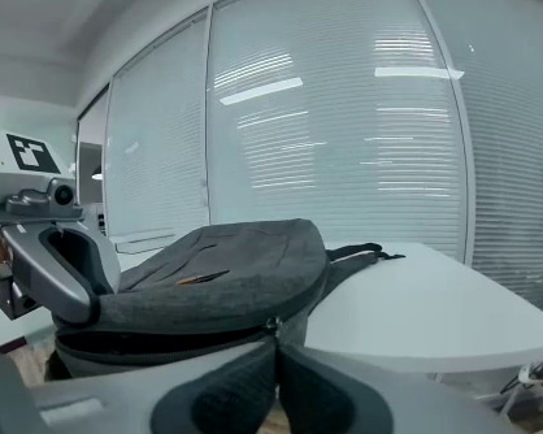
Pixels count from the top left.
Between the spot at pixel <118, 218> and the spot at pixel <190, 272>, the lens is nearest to the spot at pixel <190, 272>.
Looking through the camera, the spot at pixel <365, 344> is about 13.3 cm away.
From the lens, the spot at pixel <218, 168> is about 90.5 cm away.
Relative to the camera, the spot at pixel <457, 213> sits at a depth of 54.3 cm.
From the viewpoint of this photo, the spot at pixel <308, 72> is 73.7 cm away.
